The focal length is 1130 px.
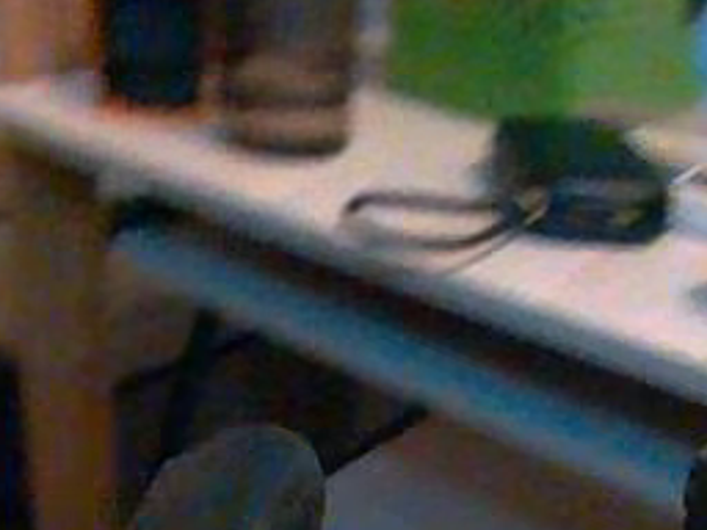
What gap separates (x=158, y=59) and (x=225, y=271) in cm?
11.1

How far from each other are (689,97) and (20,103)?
381 millimetres

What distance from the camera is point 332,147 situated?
55.7 cm

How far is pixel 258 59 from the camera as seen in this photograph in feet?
1.763

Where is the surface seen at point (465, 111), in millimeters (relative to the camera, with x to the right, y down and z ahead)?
(62, -85, 639)

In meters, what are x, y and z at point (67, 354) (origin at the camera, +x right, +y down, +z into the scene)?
(-0.174, 0.056, 0.686)

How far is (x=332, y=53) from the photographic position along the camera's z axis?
542 mm

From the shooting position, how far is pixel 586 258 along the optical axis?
45.5 cm

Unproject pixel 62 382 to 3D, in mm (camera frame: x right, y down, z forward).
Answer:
(-179, 73, 690)

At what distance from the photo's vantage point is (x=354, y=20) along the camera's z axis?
54.7cm

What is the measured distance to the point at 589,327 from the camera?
0.399 metres

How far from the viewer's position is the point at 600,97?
1.992 ft

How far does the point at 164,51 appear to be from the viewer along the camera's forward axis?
0.576m

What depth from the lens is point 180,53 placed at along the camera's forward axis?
1.895 ft

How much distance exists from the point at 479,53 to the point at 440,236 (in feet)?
0.666

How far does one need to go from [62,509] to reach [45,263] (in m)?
0.168
